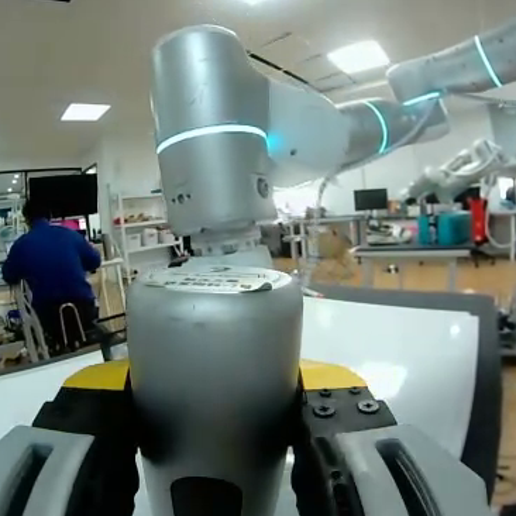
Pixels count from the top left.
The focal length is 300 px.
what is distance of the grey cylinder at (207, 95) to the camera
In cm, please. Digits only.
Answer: 21.8
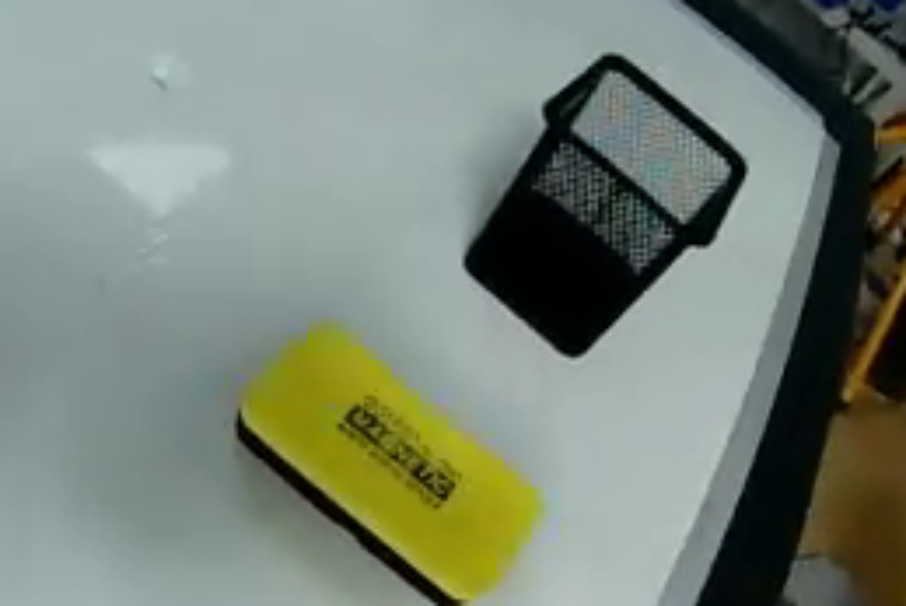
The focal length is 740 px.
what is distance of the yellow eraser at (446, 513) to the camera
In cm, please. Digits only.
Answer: 25.1
